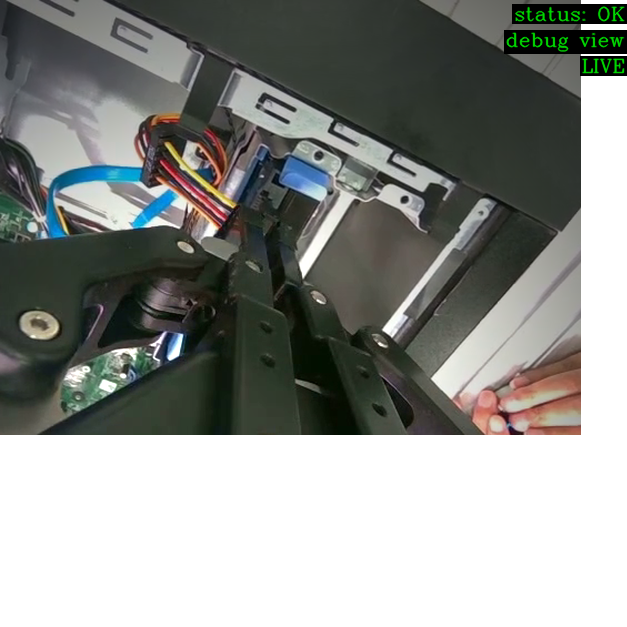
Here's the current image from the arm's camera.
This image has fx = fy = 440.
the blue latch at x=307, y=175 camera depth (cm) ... 15.3
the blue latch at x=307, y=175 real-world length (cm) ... 1.8
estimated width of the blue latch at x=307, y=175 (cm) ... 1.0
